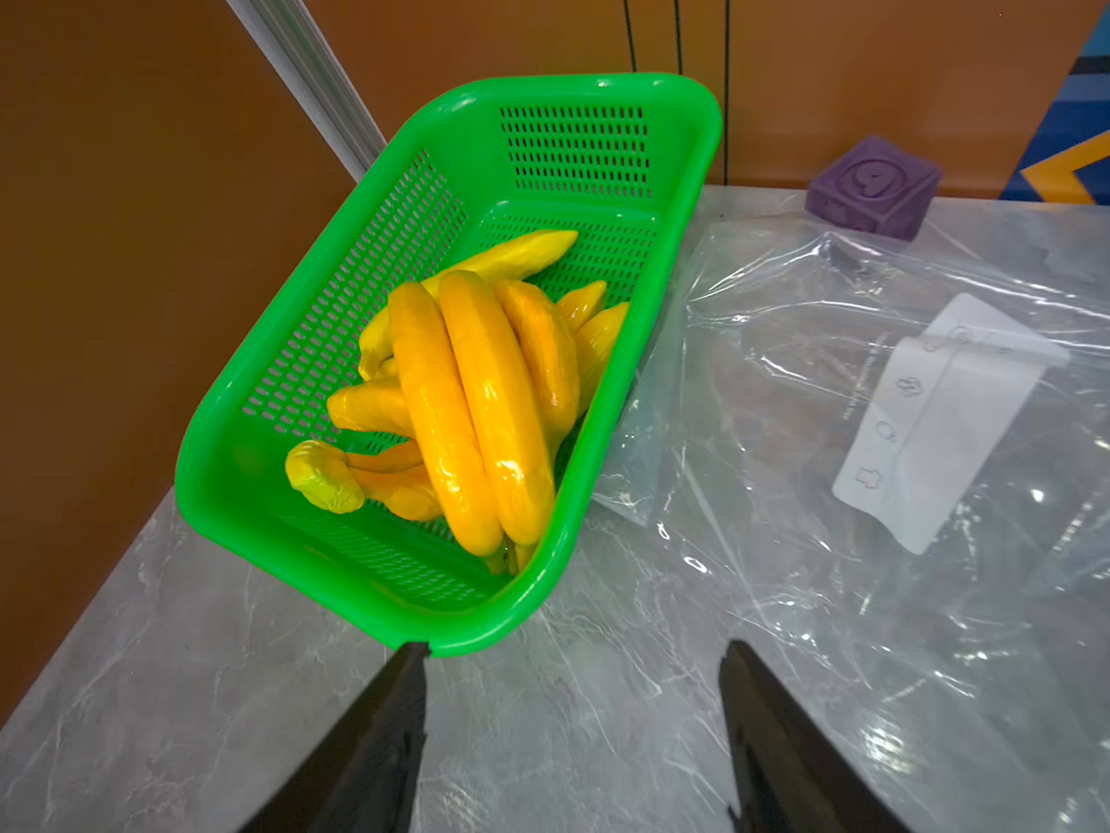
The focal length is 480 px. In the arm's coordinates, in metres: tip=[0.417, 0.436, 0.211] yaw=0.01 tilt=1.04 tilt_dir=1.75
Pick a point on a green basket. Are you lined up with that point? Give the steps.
Green basket: at (347, 300)
Where the gripper would land if lowered vertically: (676, 699)
Gap right in the image ≈ -0.225 m
Gap up in the image ≈ 0.250 m
Image right, in the arm's axes = (cos(yaw), sin(yaw)) = (cos(0.01), sin(0.01)) = (1.000, 0.010)
Image up, in the arm's axes = (-sin(yaw), cos(yaw)) = (-0.010, 1.000)
Move = gap right · image right + gap up · image up = -0.225 · (1.000, 0.010) + 0.250 · (-0.010, 1.000) = (-0.228, 0.248) m
Goal = tip + move = (0.417, 0.436) + (-0.228, 0.248) = (0.189, 0.684) m
Length of the move = √((-0.228)² + 0.248²) = 0.337 m
Lined up (within 0.02 m)? 0.337 ≥ 0.02, so no
